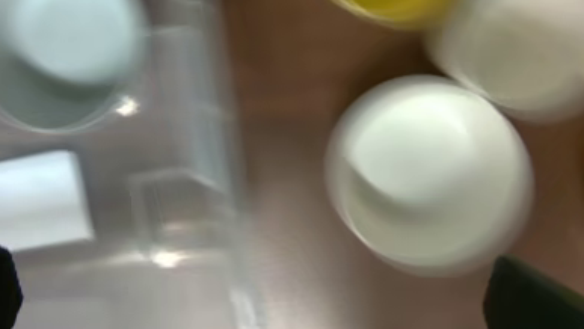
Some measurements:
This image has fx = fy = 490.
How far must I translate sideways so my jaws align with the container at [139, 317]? 84 mm to the left to line up with the container at [139, 317].
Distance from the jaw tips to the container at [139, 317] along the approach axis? That'd be 211 mm.
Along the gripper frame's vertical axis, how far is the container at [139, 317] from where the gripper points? For the arm to point straight at the container at [139, 317], its up/down shift in the gripper's own frame is 236 mm down.
